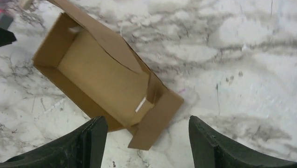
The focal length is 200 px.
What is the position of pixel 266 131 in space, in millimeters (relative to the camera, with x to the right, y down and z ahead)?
(152, 61, 251)

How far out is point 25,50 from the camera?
0.407 m

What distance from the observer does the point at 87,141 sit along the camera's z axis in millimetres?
106

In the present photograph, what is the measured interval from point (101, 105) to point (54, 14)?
206mm

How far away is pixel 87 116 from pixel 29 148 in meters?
0.137

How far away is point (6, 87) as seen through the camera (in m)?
0.410

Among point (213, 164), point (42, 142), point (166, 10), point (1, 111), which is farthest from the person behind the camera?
point (1, 111)

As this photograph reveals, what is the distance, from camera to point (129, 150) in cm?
30.7

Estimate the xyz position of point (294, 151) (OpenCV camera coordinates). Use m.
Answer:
(0.181, 0.083, 0.238)

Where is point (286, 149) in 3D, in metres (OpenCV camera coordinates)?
(0.173, 0.082, 0.241)

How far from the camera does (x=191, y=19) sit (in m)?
0.307

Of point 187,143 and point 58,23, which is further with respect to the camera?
point 58,23

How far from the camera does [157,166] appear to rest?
289mm

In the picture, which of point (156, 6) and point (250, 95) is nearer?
point (250, 95)

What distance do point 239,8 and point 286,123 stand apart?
16.7 centimetres

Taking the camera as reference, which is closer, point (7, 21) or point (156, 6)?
point (156, 6)

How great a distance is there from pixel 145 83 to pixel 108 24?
0.418 feet

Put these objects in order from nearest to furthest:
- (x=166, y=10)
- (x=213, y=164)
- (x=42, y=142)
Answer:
(x=213, y=164)
(x=166, y=10)
(x=42, y=142)

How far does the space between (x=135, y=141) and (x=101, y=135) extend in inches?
4.94

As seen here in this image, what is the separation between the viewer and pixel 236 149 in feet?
0.266

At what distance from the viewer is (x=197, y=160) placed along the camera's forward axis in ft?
0.381

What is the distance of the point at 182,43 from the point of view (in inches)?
12.05

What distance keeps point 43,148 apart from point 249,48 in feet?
0.897
